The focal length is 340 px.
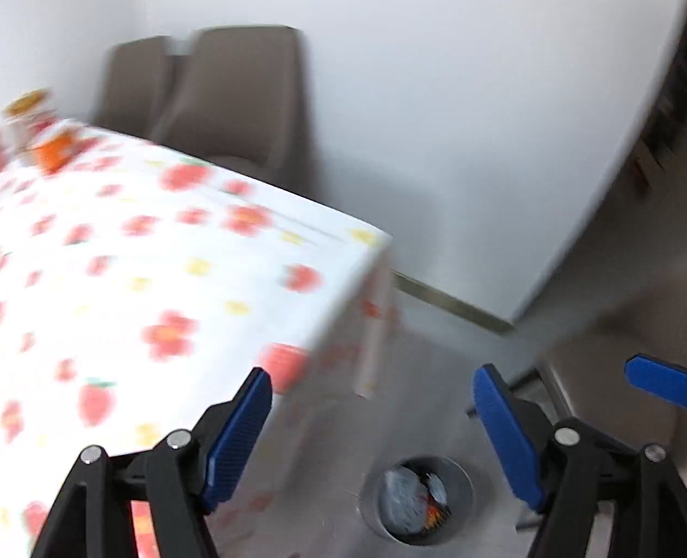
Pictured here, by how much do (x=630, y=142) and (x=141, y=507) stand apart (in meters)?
1.012

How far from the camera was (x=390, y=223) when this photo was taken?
1.075 m

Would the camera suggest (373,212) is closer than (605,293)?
Yes

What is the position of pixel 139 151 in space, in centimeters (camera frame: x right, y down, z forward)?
(-38.3, -23.6, 50.2)

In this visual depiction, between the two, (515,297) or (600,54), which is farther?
(515,297)

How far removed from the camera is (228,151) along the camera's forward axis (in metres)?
0.904

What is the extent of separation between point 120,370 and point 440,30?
2.754 ft

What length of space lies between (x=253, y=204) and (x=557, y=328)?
1.284 metres

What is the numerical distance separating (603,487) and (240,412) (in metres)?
0.109

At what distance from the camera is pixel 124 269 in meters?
0.331

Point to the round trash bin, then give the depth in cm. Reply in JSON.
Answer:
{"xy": [417, 500], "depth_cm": 62.9}

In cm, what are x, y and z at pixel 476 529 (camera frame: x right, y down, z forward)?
(37.1, 73.6, 71.7)

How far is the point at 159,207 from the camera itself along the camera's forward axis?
40.0 centimetres

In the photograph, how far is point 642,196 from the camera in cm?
200.2

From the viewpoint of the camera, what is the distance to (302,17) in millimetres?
691

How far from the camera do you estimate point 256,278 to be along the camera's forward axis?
1.091 ft

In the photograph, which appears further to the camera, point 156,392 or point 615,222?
point 615,222

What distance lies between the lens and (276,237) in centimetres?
37.2
